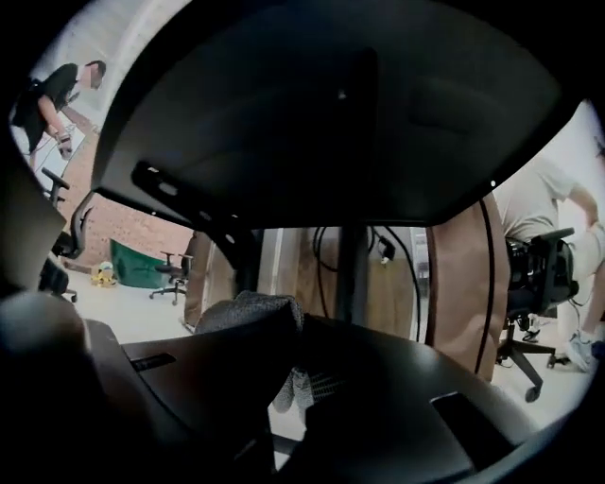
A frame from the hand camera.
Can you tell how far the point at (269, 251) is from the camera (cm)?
41.5 cm
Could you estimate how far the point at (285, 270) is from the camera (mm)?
379 mm
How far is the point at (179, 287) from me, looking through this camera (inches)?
64.1 in
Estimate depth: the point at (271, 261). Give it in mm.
403 mm
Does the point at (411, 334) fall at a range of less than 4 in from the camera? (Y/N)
N
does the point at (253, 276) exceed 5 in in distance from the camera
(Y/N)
Y
